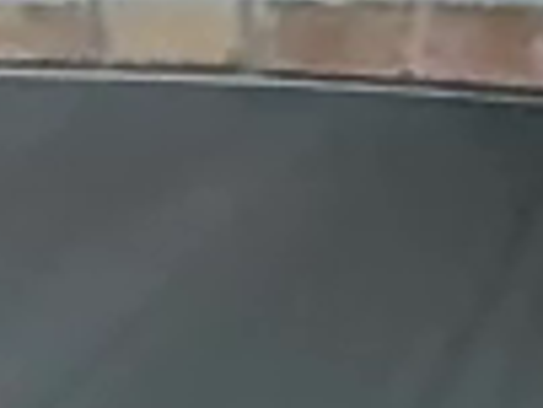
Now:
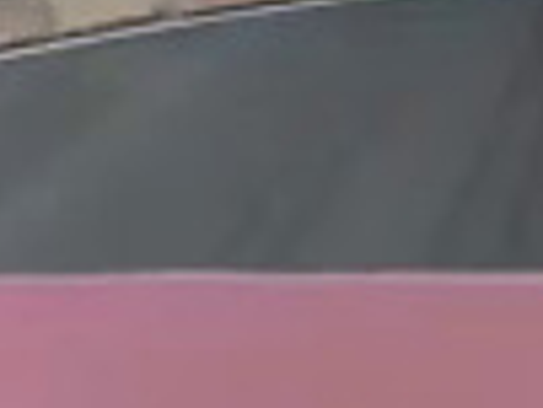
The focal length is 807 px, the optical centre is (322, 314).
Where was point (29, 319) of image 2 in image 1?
out of view
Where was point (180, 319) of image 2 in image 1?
out of view
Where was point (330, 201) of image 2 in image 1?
out of view
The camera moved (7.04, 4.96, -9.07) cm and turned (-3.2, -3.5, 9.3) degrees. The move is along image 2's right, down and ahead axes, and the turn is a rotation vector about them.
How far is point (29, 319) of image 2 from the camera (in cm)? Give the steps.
Match in image 1: out of view, so can't triangulate
Estimated depth: about 28.8 cm
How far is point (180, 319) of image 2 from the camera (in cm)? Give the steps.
Match in image 1: out of view, so can't triangulate
Estimated depth: about 26.3 cm
